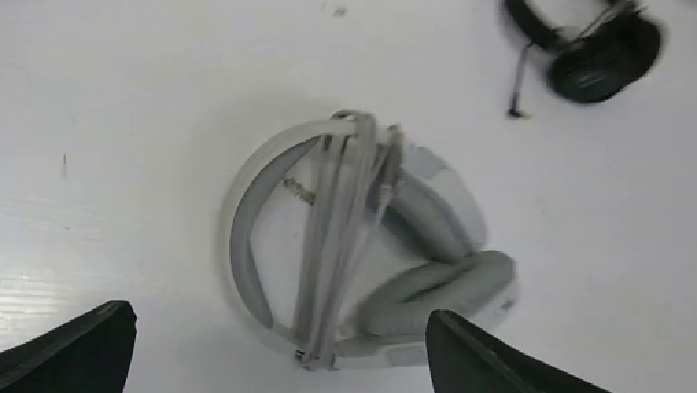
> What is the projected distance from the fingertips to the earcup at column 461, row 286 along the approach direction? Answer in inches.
5.5 inches along the approach axis.
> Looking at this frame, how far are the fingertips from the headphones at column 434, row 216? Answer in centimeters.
26.0 centimeters from the fingertips.
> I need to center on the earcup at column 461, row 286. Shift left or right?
Looks like right.
